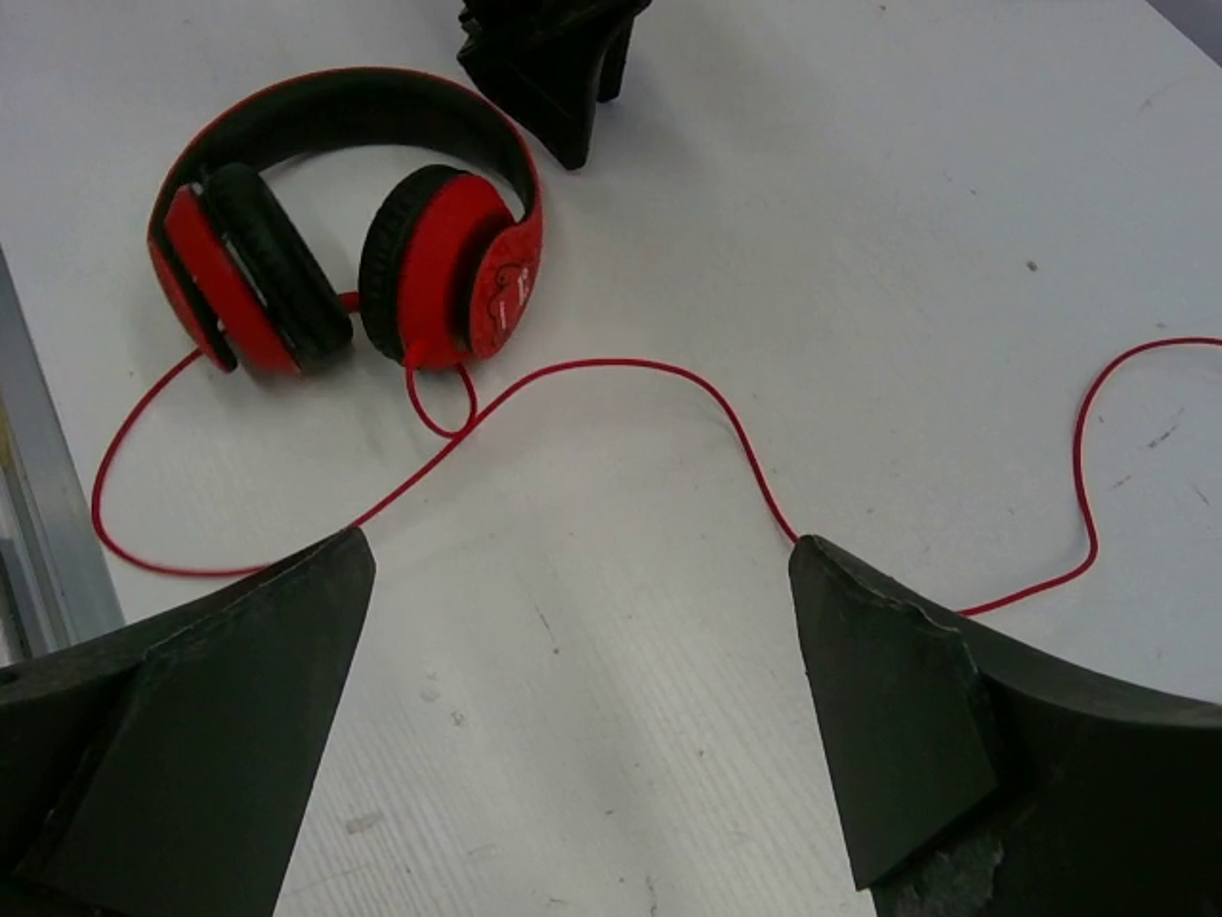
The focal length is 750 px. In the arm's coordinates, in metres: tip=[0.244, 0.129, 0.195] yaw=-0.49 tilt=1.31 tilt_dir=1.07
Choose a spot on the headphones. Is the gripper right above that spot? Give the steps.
Headphones: pixel (447, 272)
Where the gripper would land: (566, 686)
Gap right in the picture ≈ -0.055 m
Gap up in the picture ≈ 0.153 m
Picture right, in the arm's axes = (cos(yaw), sin(yaw)) = (cos(-0.49), sin(-0.49)) = (0.882, -0.471)
Picture up, in the arm's axes = (-sin(yaw), cos(yaw)) = (0.471, 0.882)
Move = gap right · picture right + gap up · picture up = -0.055 · (0.882, -0.471) + 0.153 · (0.471, 0.882) = (0.024, 0.161) m
New position = tip + move = (0.244, 0.129) + (0.024, 0.161) = (0.268, 0.290) m
Length of the move = √(0.024² + 0.161²) = 0.163 m
Lined up (within 0.02 m)? 0.163 ≥ 0.02, so no
